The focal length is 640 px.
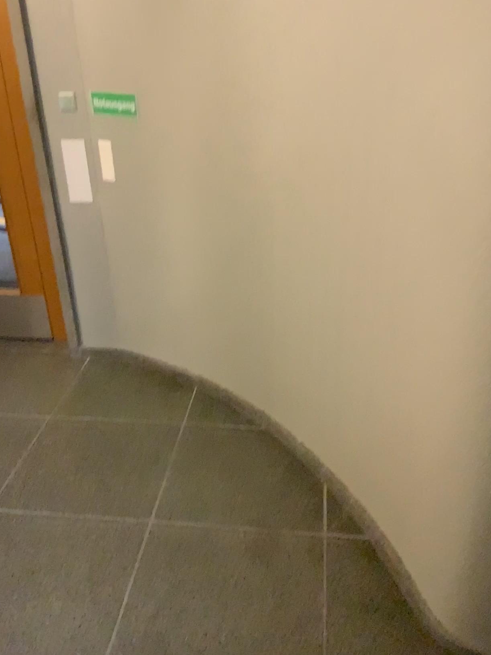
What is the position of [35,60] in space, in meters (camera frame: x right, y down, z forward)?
(-1.06, -1.35, 3.19)

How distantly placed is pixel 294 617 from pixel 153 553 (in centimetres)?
61

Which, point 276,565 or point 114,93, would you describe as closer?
point 276,565

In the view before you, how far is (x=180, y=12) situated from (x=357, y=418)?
1.86 meters

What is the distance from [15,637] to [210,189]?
1.98 m

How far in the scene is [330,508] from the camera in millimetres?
2730

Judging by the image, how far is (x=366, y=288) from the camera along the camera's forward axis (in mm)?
2255

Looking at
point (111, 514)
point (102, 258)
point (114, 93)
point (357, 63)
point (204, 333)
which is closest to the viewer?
point (357, 63)

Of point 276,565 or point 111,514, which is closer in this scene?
point 276,565

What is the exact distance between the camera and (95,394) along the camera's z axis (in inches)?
141

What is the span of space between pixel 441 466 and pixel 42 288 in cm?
275

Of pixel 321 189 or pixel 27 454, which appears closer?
pixel 321 189

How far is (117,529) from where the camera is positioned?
8.72 feet

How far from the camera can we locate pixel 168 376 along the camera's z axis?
12.1 feet

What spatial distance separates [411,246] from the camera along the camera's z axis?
76.4 inches

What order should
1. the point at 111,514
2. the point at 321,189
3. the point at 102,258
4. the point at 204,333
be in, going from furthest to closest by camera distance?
1. the point at 102,258
2. the point at 204,333
3. the point at 111,514
4. the point at 321,189

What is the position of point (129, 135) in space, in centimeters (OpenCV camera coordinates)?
(-58, -96, 318)

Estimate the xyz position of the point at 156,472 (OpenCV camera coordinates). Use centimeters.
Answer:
(-42, 68, 298)

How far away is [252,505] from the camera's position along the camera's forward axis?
277 centimetres

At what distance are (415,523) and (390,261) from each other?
895 mm

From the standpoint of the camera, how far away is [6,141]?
3541mm

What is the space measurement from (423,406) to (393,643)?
0.83 meters

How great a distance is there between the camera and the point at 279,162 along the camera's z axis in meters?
2.55
